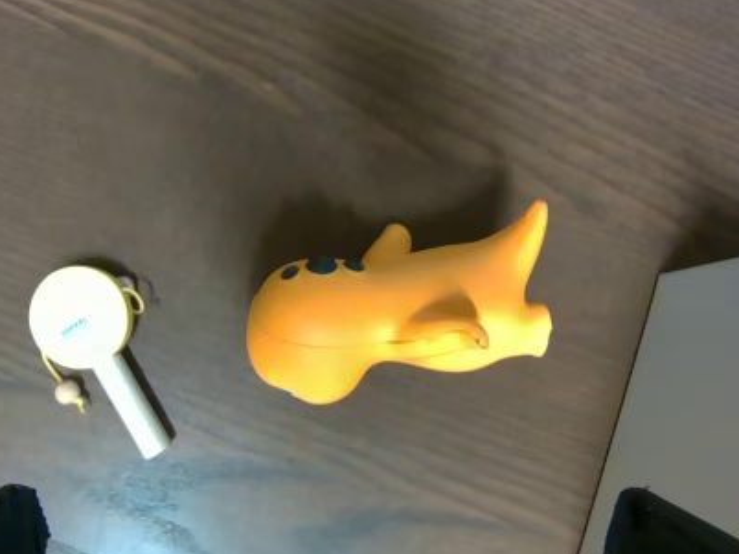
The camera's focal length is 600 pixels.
With the gripper as reference, the short handle at column 133, row 409 sits to the left.
